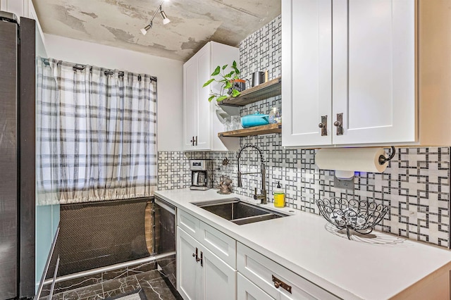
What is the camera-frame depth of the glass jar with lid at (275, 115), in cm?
184.4
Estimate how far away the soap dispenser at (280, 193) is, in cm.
188.4
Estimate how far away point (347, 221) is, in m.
1.309
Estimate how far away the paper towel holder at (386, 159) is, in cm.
116.6
